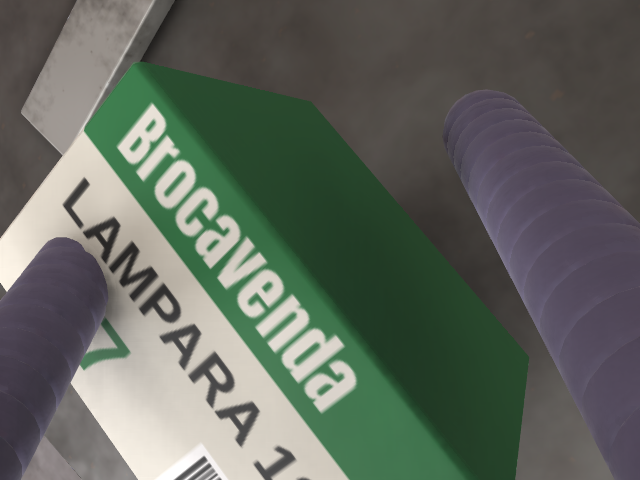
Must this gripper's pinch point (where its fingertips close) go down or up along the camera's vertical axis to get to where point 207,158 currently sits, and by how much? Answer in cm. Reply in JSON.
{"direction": "up", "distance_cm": 1.9}

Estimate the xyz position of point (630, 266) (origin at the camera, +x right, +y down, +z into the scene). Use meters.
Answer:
(0.032, 0.003, 0.058)

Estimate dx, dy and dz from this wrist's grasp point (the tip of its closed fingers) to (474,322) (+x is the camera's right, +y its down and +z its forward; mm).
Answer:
(39, 15, 1)

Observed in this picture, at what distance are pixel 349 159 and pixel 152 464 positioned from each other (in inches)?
3.61

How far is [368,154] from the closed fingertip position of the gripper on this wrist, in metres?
0.156

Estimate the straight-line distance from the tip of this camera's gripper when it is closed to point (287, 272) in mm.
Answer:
47

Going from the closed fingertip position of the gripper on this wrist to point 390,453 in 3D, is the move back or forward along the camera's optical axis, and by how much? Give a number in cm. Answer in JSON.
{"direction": "back", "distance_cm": 4.9}

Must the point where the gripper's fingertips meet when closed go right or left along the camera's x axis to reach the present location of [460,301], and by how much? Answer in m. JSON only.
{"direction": "right", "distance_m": 0.037}

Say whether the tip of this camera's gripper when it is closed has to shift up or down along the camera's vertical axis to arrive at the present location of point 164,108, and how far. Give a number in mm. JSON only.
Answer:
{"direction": "up", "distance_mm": 28}

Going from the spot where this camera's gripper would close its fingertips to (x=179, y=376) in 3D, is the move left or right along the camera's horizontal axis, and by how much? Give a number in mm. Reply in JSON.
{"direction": "left", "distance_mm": 25}

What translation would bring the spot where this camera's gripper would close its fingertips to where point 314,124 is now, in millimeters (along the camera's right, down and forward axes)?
(-1, -37, 16)

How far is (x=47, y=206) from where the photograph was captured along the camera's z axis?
11.3 cm

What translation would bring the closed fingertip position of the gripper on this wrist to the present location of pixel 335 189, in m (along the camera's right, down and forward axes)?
(0.004, -0.017, -0.008)

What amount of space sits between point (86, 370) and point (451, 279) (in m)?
0.092

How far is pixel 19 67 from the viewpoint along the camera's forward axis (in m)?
0.364

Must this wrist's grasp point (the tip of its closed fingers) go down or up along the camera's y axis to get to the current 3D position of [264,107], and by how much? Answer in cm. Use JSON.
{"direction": "up", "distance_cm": 3.7}

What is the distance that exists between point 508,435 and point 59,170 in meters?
0.100

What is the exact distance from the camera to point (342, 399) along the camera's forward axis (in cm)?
9.4

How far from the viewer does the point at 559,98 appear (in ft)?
0.826

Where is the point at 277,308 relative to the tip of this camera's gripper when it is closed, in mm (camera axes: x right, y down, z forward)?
(-6, 6, -45)
